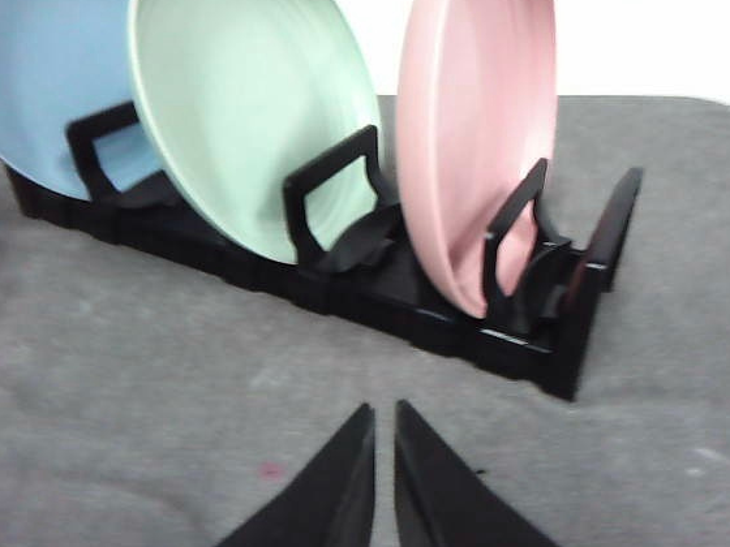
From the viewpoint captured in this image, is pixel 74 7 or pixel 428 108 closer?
pixel 428 108

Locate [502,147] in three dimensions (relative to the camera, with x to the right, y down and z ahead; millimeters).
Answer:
(87, -79, 370)

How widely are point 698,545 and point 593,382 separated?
90 mm

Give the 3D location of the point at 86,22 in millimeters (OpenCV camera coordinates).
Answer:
(-200, -180, 434)

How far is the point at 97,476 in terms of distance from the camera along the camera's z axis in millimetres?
249

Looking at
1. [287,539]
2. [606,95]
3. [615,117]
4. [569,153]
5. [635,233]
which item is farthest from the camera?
[606,95]

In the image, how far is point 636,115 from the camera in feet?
2.114

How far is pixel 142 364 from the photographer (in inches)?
12.12

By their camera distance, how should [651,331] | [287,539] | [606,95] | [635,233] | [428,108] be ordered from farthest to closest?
[606,95] → [635,233] → [651,331] → [428,108] → [287,539]

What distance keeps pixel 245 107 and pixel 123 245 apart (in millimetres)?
129

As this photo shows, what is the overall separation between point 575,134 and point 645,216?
0.175 m

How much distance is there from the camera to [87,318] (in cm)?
34.0

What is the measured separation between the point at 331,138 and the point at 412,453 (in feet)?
1.118

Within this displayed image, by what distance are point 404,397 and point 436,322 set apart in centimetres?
4.4

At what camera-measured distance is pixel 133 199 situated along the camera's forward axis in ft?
1.368

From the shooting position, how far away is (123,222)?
1.311 feet

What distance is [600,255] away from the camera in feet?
0.844

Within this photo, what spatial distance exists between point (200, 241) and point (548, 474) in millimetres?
244

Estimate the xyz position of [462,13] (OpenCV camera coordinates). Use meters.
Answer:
(0.047, -0.126, 0.287)

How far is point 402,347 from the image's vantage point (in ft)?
1.048

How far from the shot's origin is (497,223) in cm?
28.1

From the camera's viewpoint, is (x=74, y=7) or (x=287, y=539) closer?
(x=287, y=539)

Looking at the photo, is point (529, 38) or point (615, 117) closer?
point (529, 38)
